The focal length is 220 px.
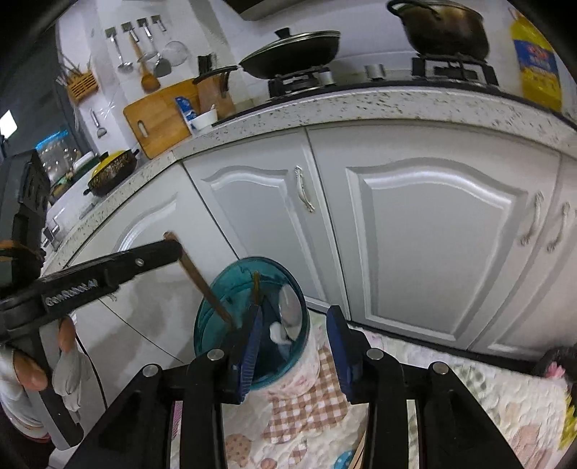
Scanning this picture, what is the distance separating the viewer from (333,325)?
4.16 inches

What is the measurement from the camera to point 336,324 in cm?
10.2

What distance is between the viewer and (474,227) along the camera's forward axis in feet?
0.935

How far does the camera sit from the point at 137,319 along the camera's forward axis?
1.847ft

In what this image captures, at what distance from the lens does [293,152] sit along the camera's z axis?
38.7 cm

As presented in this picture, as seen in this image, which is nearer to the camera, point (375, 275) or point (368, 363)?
point (368, 363)

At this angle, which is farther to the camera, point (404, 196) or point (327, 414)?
point (404, 196)

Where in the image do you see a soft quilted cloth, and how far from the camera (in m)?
[303,408], 0.224 m

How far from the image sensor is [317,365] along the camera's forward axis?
23.6 centimetres

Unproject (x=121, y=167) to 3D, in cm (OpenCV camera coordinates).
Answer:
(-68.1, -35.6, 64.5)

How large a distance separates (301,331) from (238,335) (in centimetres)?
9.0

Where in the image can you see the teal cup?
[221,337]

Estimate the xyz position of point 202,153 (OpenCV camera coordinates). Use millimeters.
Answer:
(-234, -271, 513)

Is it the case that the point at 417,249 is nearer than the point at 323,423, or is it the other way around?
the point at 323,423

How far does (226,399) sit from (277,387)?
126mm

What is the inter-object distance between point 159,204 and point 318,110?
0.529m

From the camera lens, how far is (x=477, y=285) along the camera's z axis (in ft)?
1.162

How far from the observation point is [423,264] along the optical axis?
0.412 m

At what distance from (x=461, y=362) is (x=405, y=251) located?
27.0 centimetres
